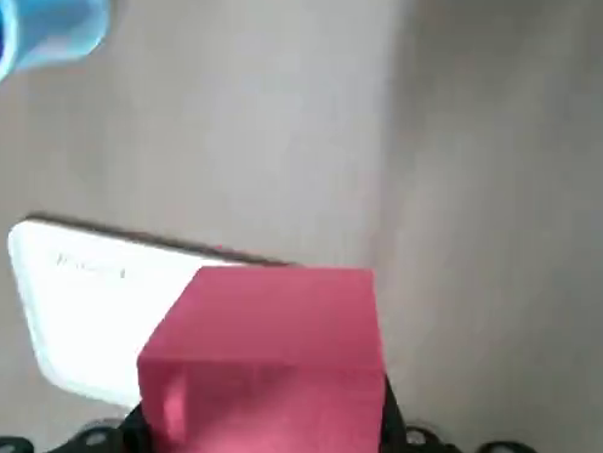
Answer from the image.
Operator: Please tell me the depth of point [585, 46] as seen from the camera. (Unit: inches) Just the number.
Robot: 10.8
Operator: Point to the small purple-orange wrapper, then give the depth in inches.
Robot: Can't see any small purple-orange wrapper.
